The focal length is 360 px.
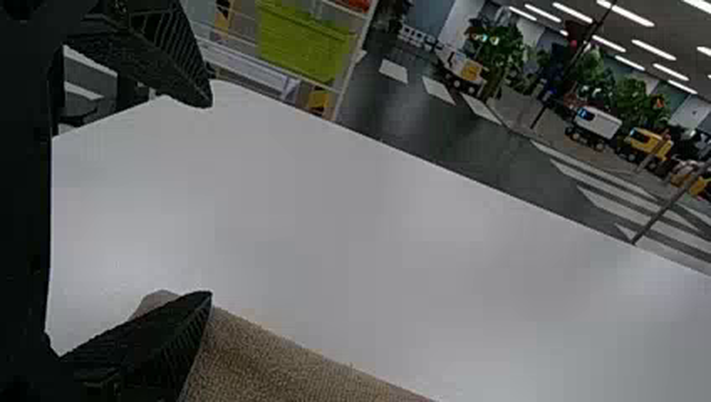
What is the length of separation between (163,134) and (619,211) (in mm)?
5117

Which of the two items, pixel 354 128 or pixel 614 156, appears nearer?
pixel 354 128

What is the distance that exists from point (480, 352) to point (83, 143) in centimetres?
34.7

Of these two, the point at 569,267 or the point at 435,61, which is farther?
the point at 435,61

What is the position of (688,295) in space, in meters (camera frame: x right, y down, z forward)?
(0.460, 0.133, 0.498)

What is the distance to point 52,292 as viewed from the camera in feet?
0.596

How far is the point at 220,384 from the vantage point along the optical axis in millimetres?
170

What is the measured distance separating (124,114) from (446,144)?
3783 millimetres

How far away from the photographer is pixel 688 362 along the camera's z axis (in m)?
0.354

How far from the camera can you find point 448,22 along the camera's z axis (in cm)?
686.7

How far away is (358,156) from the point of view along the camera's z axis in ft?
1.557

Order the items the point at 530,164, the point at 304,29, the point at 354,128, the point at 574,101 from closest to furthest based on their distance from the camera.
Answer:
the point at 304,29
the point at 354,128
the point at 530,164
the point at 574,101

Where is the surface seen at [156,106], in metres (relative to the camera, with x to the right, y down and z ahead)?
(-0.213, -0.100, 0.387)

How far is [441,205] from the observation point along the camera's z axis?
0.446 metres

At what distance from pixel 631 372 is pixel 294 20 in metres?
1.320

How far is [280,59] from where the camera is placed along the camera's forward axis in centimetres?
136.2

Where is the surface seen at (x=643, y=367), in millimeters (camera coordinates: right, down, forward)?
(254, 149, 318)

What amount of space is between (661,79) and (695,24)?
0.838 meters

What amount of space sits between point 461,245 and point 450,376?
0.170 meters

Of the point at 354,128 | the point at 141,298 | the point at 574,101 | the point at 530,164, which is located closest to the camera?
the point at 141,298

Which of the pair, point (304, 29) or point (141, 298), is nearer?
point (141, 298)

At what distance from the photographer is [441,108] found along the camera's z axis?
18.238ft

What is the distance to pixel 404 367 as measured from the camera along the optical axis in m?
0.224
